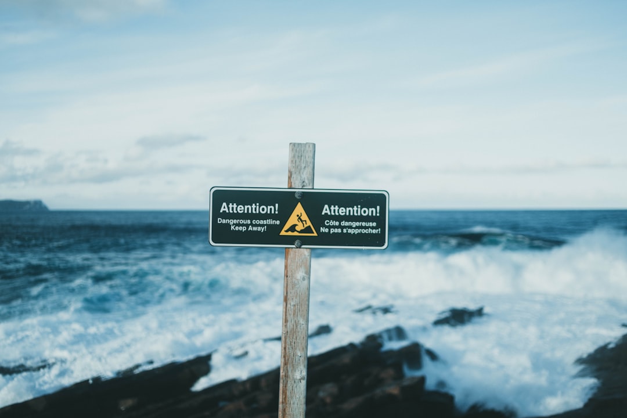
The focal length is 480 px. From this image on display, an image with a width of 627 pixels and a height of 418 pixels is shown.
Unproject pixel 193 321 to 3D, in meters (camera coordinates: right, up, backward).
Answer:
(-2.56, -2.40, -10.18)

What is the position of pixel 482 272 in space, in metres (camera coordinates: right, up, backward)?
(6.13, -2.30, -17.38)

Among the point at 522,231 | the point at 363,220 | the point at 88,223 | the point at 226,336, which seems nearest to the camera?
the point at 363,220

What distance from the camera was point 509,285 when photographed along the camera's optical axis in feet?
50.3

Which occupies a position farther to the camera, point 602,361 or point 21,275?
point 21,275

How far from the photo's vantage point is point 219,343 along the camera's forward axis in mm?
8711

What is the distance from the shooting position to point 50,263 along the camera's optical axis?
20766 mm

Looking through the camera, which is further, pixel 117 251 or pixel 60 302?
pixel 117 251

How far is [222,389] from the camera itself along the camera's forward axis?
6.78m

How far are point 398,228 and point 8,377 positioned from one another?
140ft

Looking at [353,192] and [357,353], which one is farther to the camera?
[357,353]

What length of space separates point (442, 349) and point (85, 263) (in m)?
17.1

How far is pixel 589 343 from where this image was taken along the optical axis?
826cm

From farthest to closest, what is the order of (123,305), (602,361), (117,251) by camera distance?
(117,251), (123,305), (602,361)

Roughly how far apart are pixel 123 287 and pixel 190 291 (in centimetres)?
212

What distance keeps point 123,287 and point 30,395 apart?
7547 millimetres

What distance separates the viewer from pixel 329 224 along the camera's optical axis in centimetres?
288

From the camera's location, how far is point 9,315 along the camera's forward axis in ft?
36.4

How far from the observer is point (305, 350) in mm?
2932

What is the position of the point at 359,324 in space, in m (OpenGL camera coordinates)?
(0.95, -2.38, -9.90)

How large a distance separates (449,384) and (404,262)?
12058 millimetres

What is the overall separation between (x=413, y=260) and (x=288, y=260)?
17.0 meters

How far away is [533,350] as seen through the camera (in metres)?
8.07
